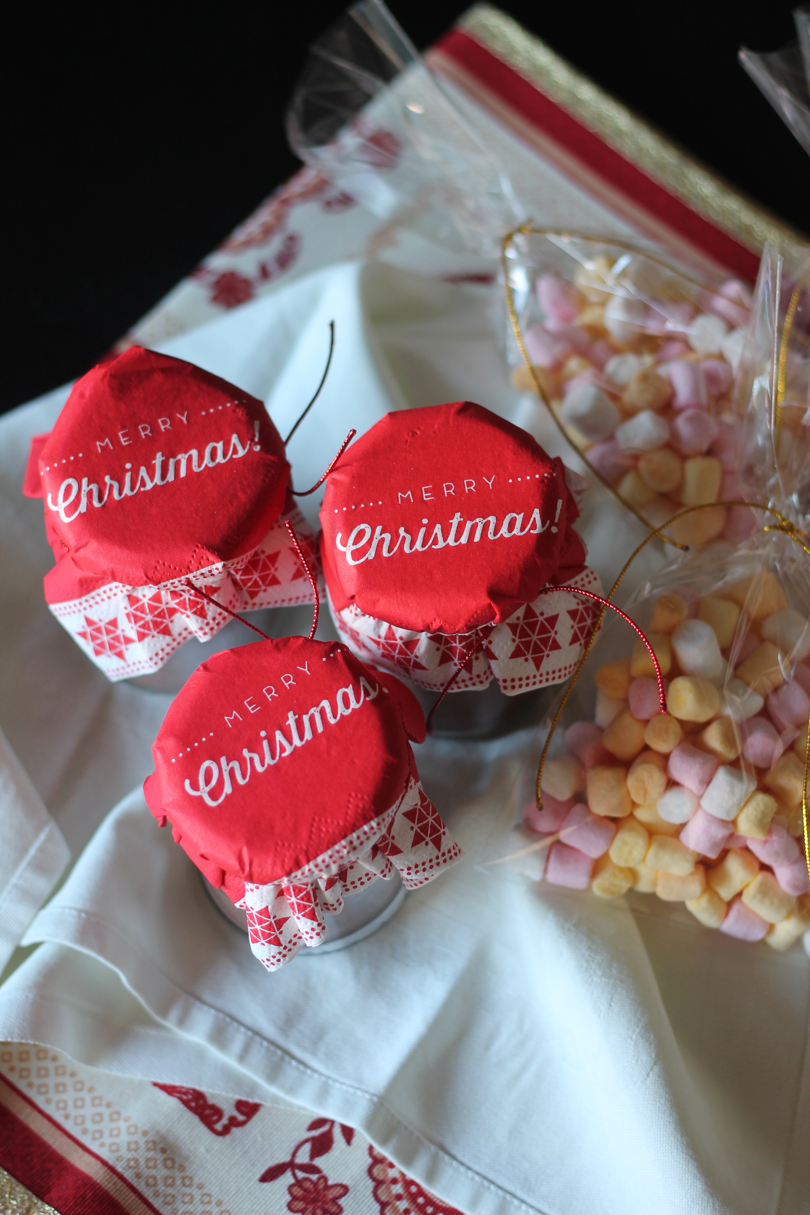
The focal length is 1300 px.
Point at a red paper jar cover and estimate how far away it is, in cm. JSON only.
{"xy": [447, 520], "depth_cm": 33.6}
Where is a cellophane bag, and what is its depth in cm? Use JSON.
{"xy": [634, 372], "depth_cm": 42.9}
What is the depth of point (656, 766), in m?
0.36
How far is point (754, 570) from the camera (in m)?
0.39
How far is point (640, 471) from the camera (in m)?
0.42
